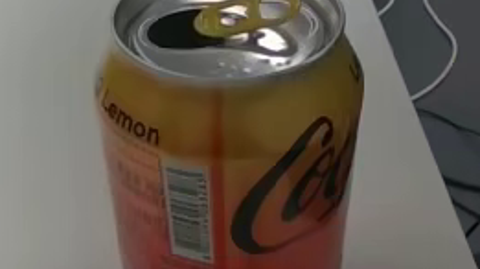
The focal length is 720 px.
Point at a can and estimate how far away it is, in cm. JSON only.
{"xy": [228, 129], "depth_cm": 15.3}
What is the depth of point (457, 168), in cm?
139.7
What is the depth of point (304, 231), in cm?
17.7
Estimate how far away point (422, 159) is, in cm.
31.7
